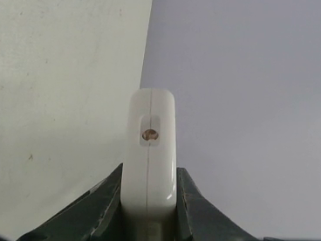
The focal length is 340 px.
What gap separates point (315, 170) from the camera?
0.771 m

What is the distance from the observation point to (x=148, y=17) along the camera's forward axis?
2.508 ft

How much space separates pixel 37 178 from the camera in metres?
0.439

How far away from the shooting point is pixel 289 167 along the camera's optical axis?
783 millimetres

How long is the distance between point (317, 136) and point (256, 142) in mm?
136

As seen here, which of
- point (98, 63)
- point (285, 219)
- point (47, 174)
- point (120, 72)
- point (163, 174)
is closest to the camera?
point (163, 174)

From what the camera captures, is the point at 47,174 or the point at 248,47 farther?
the point at 248,47

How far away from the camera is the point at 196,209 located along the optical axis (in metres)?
0.096

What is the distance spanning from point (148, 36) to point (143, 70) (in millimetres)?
78

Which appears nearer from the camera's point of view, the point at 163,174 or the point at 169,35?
the point at 163,174

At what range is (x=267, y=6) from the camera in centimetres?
75.3

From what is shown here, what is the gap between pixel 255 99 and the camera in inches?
30.80

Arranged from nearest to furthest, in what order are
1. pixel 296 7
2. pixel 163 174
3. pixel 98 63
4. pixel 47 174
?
pixel 163 174 < pixel 47 174 < pixel 98 63 < pixel 296 7

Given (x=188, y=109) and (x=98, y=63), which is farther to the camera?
(x=188, y=109)

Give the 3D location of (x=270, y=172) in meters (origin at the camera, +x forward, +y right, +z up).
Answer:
(0.794, 0.258, -0.122)

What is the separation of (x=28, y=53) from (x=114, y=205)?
318mm

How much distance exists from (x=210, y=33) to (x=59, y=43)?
44.0 centimetres

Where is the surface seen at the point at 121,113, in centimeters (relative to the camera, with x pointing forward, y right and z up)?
(71.5, -8.0, 1.5)

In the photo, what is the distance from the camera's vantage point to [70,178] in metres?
0.536

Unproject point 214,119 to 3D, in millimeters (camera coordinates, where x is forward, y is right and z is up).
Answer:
(809, 127, 3)

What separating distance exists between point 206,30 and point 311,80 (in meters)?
0.256

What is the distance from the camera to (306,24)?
739mm

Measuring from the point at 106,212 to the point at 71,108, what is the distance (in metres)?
0.421
